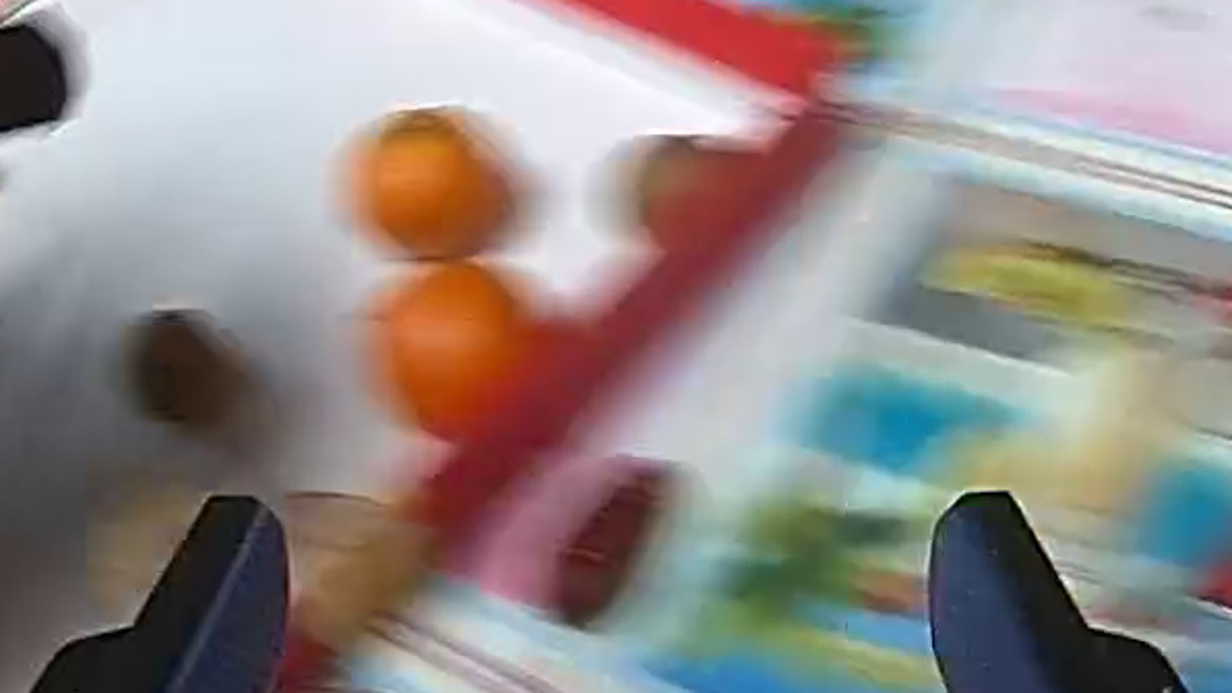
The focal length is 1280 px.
Could you estimate how far the orange at (426, 174) is from the camera? A rough figure will do.
=> approx. 0.24 meters
The orange at (426, 174) — how wide is it in reality? A rough figure will do.
=> approx. 0.03 meters
